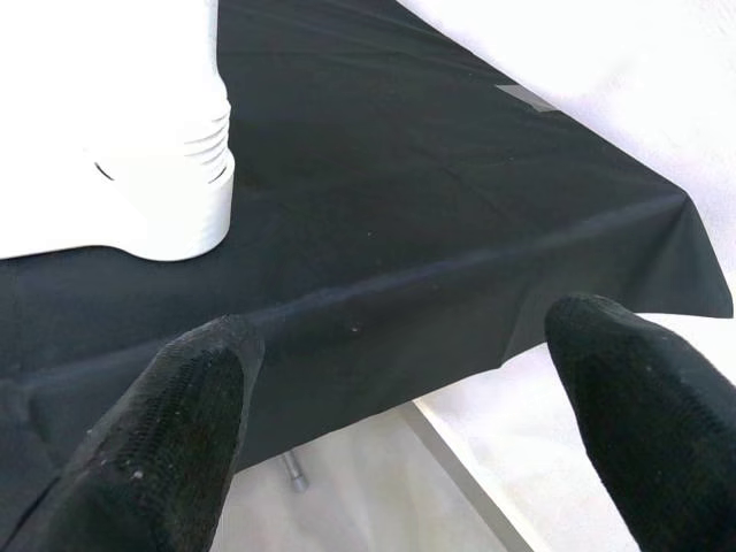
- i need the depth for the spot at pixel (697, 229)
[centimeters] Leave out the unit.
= 43.3
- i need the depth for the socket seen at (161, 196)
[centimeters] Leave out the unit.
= 21.9
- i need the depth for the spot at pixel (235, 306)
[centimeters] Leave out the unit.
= 22.8
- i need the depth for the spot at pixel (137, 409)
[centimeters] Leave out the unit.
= 6.4
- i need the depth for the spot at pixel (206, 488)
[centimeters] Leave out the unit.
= 7.0
